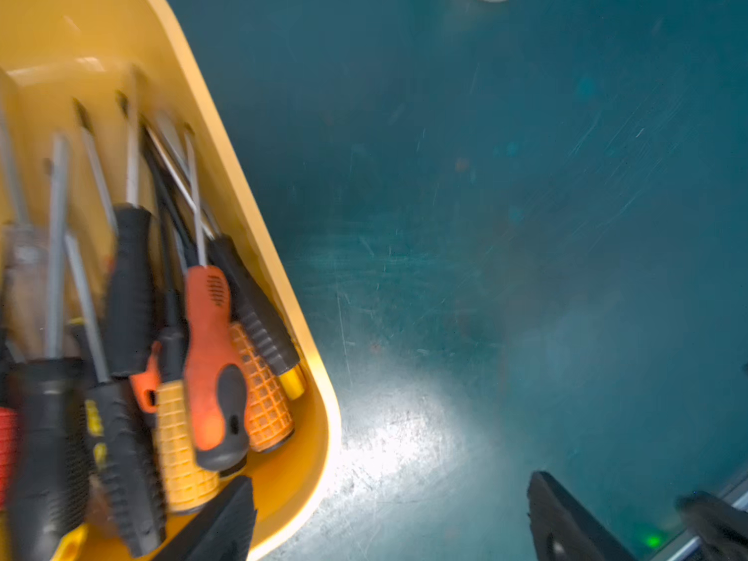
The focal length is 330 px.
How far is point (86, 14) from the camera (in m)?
0.142
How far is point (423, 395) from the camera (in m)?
0.228
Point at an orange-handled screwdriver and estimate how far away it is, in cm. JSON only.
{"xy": [214, 381], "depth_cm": 14.2}
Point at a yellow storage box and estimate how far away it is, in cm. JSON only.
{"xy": [62, 26], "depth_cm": 14.7}
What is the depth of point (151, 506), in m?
0.147
